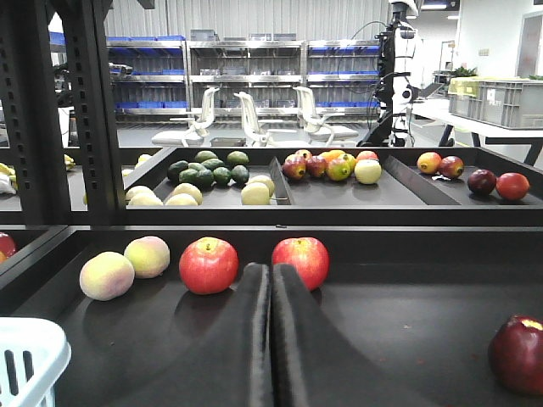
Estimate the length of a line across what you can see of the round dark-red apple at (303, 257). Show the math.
True size ~ 9.4 cm
Endpoints: (281, 241), (326, 274)
Apparent size = sqrt((326 - 281)**2 + (274 - 241)**2) = 56 px
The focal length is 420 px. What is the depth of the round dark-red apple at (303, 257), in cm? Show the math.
Depth = focal length * true size / apparent size = 420 * 9.4 / 56 = 70.5 cm
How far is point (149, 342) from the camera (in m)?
0.590
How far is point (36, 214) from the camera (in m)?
0.844
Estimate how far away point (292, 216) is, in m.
0.908
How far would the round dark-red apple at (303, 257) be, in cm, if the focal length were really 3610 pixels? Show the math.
Depth = focal length * true size / apparent size = 3610 * 9.4 / 56 = 606.0 cm
